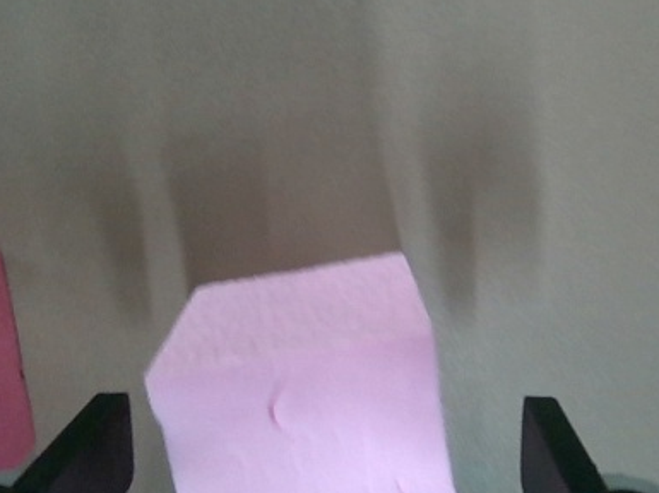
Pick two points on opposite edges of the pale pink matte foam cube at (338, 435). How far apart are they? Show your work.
Actual size ≈ 5.4 cm
Endpoints: (172, 465), (442, 418)
Apparent size = √((442 − 172)² + (465 − 418)²) = 274 px
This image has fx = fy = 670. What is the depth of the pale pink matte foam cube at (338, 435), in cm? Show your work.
Depth = focal length × actual size ÷ apparent size = 670 × 5.4 ÷ 274 = 13.2 cm
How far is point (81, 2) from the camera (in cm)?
17.6
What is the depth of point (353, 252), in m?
0.189
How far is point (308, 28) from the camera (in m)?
0.179
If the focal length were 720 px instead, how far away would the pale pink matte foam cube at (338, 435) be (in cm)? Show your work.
Depth = focal length × actual size ÷ apparent size = 720 × 5.4 ÷ 274 = 14.2 cm
